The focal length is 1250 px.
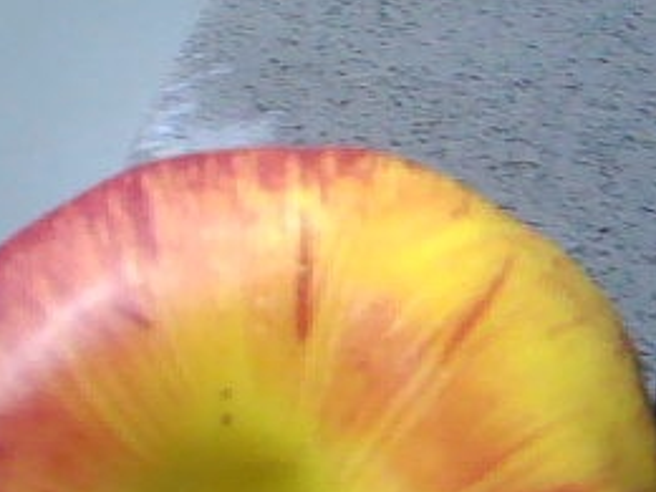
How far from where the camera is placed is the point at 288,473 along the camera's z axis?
9.7 cm

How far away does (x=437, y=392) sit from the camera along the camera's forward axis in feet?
0.315

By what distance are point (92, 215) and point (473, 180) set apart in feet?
1.266

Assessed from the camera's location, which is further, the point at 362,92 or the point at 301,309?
the point at 362,92

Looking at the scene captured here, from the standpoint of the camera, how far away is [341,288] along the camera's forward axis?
0.322ft

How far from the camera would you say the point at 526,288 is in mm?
100

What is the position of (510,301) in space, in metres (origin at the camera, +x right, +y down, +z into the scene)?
(0.014, 0.004, 0.099)

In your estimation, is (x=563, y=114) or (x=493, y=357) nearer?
(x=493, y=357)

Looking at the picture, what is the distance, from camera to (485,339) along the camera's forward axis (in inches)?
3.84

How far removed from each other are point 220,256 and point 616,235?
388mm

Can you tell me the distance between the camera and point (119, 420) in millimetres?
96

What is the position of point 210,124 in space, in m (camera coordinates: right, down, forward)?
(-0.047, -0.048, 0.496)

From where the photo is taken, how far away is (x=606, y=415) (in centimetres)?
9.9

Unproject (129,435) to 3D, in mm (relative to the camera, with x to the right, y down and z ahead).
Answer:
(-15, 14, 96)

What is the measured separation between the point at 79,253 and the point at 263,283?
0.050 ft

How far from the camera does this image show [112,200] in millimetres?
105

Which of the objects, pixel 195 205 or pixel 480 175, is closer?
pixel 195 205

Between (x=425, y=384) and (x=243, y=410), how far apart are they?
14mm

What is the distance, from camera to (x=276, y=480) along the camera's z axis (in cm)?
9.8
